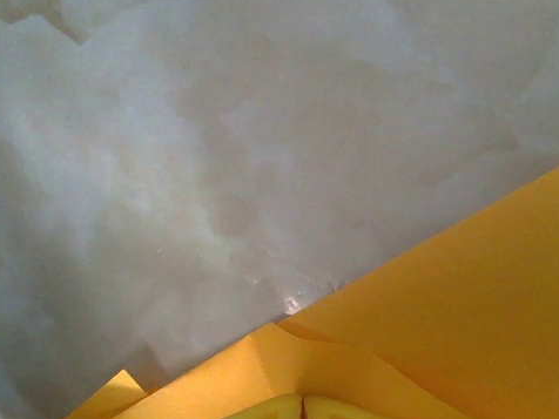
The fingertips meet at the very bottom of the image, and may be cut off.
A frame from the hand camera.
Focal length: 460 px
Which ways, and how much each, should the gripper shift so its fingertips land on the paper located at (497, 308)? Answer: I can touch the paper located at (497, 308) with my fingertips by moving 2.9 centimetres to the right, 3.3 centimetres up and 0.9 centimetres back.
